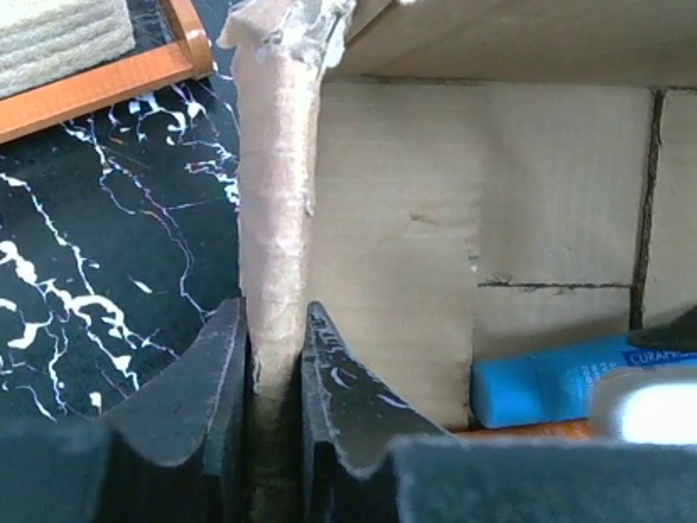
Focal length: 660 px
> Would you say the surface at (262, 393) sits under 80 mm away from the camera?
No.
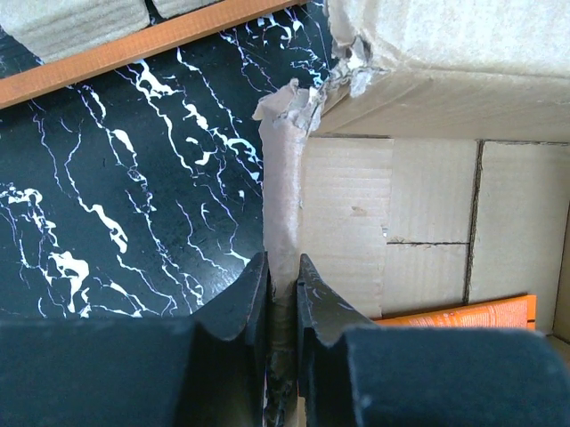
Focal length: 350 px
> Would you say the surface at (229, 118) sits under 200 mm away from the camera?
No.
